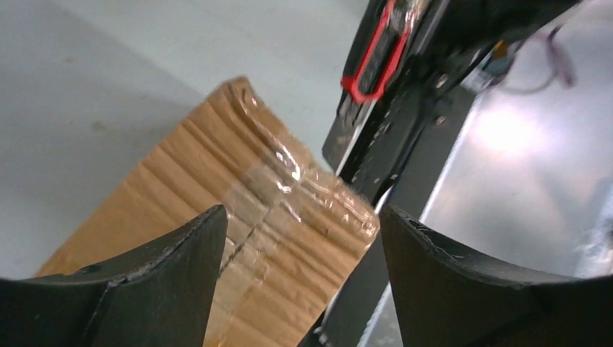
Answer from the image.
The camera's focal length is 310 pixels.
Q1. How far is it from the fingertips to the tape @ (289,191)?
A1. 3.2 cm

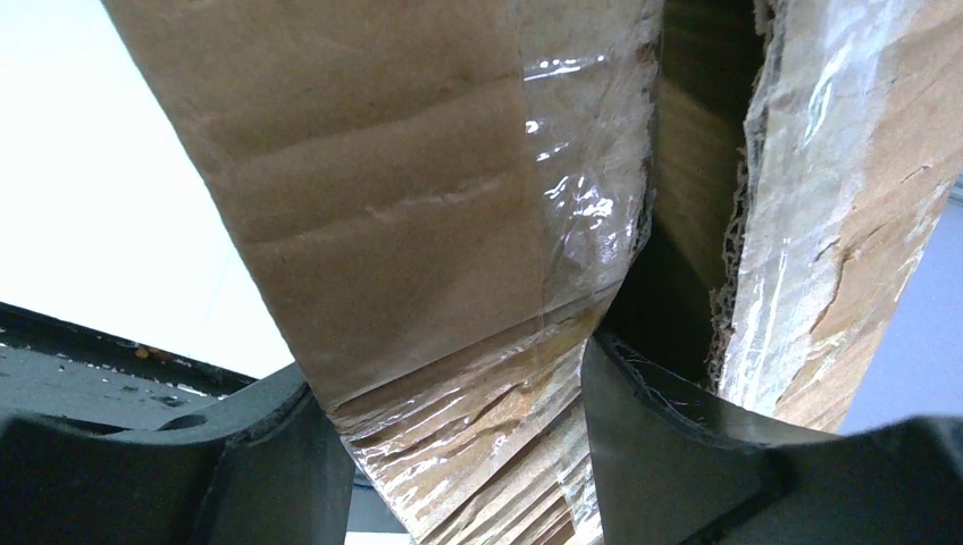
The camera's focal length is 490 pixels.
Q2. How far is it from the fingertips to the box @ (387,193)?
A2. 8.3 cm

